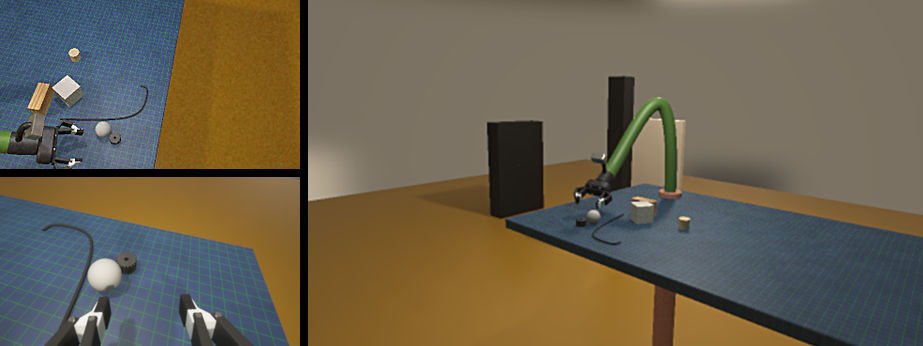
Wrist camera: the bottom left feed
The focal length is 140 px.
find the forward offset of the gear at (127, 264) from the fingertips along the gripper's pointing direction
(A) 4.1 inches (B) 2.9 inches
(B) 2.9 inches
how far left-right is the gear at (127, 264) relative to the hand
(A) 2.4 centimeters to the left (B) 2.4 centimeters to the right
(A) 2.4 centimeters to the left
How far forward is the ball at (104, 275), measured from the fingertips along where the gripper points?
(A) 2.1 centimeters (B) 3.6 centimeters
(B) 3.6 centimeters
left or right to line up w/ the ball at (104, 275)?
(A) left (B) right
(A) left
